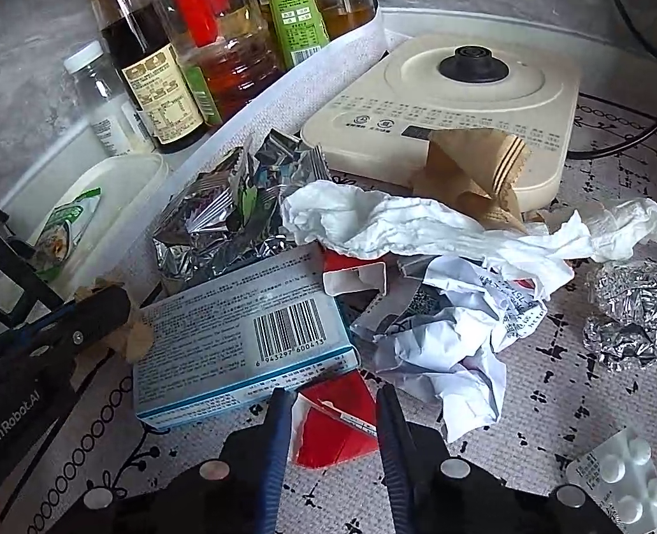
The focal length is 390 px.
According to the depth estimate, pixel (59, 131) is 32.8 cm from the camera.
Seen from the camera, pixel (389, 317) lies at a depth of 13.6 cm.
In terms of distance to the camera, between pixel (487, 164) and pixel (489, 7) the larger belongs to pixel (489, 7).
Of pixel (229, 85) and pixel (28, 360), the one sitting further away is pixel (229, 85).
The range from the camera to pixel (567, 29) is 26.2 cm.
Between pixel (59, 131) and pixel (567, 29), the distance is 51.3 cm.
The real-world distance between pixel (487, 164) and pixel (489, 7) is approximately 29.1 cm.
